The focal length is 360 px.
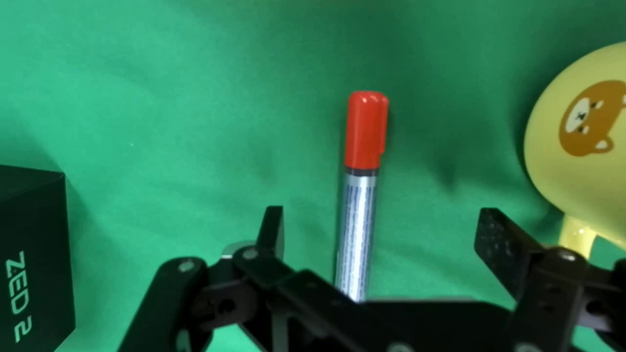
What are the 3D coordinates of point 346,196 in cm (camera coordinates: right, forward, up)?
(1.5, 18.1, -0.9)

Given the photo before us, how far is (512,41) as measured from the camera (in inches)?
6.68

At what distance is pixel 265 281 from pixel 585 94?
0.470 feet

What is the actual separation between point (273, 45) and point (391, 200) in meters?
0.099

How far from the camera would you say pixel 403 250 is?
203 millimetres

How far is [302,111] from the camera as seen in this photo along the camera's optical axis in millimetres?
180

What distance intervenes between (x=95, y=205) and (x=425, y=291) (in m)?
0.192

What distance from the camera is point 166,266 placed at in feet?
0.348

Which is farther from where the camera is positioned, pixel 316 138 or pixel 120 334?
pixel 120 334

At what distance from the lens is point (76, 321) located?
21.8cm

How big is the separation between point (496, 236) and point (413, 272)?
73 millimetres

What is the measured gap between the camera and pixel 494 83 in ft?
0.576

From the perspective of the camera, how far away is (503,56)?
0.563 ft

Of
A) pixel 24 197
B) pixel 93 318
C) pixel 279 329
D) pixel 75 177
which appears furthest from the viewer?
pixel 93 318

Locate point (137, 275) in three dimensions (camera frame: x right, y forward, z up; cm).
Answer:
(-10.3, 20.8, -5.6)

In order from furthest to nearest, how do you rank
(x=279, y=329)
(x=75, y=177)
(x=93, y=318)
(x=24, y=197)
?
(x=93, y=318), (x=75, y=177), (x=24, y=197), (x=279, y=329)

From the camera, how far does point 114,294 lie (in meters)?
0.212

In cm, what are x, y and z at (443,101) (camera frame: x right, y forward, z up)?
(6.4, 17.8, 3.8)

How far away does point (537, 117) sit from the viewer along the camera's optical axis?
168mm

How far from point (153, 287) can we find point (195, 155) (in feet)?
0.326

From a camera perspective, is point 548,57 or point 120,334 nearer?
point 548,57

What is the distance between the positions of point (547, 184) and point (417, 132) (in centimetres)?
6.4

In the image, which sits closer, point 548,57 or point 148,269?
point 548,57
